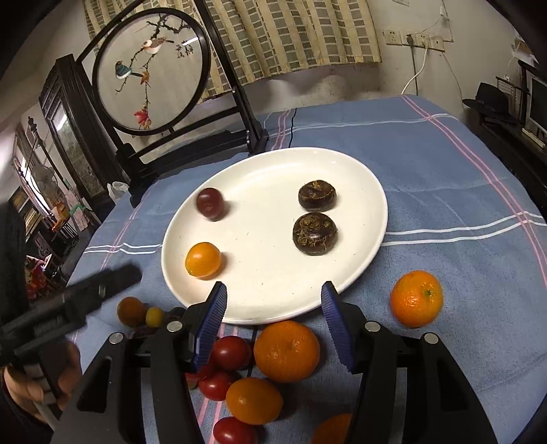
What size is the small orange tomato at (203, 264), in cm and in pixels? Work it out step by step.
True size: about 3.6 cm
Endpoints: (203, 242), (203, 278)
Apparent size = 278 - 242 = 36 px
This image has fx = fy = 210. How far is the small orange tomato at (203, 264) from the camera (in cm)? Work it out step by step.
Depth = focal length * true size / apparent size = 210 * 3.6 / 36 = 21.0 cm
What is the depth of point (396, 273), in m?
0.161
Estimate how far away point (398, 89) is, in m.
0.715
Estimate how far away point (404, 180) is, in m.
0.231
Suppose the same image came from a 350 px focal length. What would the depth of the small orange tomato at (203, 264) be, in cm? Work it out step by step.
Depth = focal length * true size / apparent size = 350 * 3.6 / 36 = 35.0 cm
